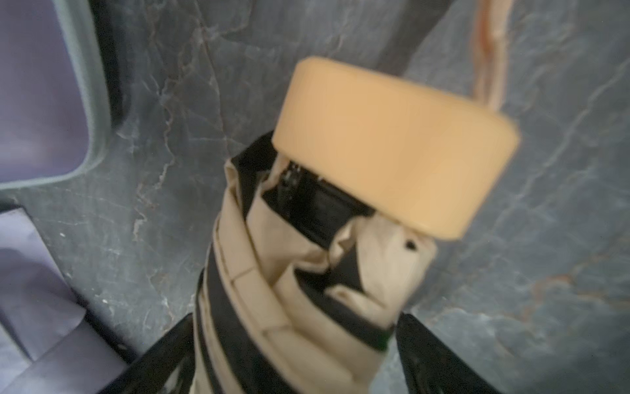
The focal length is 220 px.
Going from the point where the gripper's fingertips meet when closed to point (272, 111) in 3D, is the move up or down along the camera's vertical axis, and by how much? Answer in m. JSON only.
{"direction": "up", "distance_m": 0.081}

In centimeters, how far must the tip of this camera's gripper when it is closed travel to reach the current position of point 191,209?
7.0

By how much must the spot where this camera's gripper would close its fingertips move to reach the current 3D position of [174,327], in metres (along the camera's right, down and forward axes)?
(-0.049, -0.005, -0.013)

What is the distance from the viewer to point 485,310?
9.9 cm

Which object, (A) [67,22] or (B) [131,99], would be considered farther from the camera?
(B) [131,99]

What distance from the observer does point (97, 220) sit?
0.109 meters

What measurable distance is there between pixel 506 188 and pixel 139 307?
18.3 cm

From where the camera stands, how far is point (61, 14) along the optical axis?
6.5 cm

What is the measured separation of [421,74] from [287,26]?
4.8 centimetres

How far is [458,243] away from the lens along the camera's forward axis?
9.1 centimetres

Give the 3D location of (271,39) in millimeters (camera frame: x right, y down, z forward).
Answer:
(-11, -51, 76)

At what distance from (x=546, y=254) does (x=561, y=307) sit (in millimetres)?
26

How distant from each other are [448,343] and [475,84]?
0.352 feet

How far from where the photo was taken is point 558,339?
0.099 metres

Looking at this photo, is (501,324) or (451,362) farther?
(501,324)

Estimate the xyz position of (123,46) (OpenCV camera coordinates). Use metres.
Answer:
(-0.066, -0.052, 0.081)

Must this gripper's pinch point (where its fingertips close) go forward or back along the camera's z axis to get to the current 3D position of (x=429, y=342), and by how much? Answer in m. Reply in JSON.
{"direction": "back", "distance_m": 0.021}

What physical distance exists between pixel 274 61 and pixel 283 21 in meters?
0.011

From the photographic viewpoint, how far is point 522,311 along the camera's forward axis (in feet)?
0.317

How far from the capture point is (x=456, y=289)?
9.8 cm

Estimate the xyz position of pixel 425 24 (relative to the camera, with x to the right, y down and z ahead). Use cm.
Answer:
(3.9, -5.2, 7.1)

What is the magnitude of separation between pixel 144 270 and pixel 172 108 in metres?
0.080

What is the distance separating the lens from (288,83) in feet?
0.263

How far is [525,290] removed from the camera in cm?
9.4

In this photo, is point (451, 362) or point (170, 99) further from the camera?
point (170, 99)
